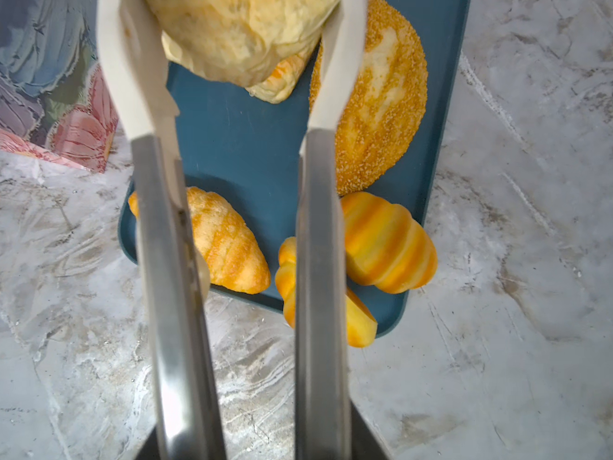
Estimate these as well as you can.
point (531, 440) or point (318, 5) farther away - Point (531, 440)
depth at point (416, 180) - 314 mm
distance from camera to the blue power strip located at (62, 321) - Not visible
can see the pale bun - Yes
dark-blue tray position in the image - (240, 145)
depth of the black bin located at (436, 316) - Not in frame
